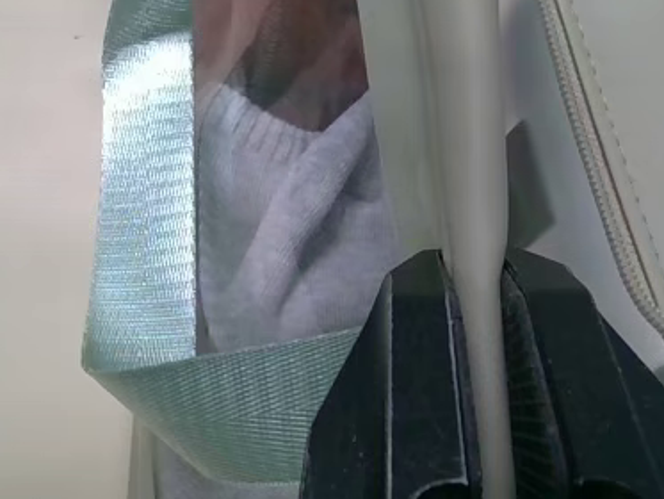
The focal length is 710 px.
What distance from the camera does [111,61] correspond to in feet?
0.540

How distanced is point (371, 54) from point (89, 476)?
14.4 centimetres

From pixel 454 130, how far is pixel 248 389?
53 mm

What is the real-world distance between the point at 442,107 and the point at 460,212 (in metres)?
0.014

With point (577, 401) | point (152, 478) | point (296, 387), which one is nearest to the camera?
point (577, 401)

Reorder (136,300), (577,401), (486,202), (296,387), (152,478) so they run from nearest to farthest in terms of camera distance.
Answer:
(577,401) → (486,202) → (296,387) → (136,300) → (152,478)

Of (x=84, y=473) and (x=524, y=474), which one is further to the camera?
(x=84, y=473)

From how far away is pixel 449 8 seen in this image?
0.089 metres

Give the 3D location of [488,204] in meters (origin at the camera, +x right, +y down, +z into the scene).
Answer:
(0.019, -0.005, 0.083)

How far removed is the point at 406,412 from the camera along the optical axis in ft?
0.208

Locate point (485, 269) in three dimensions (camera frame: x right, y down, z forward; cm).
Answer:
(1.8, 0.2, 8.1)

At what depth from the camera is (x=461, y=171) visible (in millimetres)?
85

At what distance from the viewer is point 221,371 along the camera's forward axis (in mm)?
113

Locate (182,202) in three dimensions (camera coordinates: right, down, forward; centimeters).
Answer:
(-3.0, -1.0, 14.5)

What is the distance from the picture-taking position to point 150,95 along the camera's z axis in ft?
0.518

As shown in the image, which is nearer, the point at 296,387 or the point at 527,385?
the point at 527,385

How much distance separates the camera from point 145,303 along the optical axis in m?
0.138

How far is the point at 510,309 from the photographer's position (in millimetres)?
77

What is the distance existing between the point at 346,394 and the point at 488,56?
46 millimetres

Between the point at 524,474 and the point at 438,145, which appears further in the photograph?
the point at 438,145

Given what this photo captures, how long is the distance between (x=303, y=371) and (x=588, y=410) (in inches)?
2.06

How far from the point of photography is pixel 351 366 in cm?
7.2
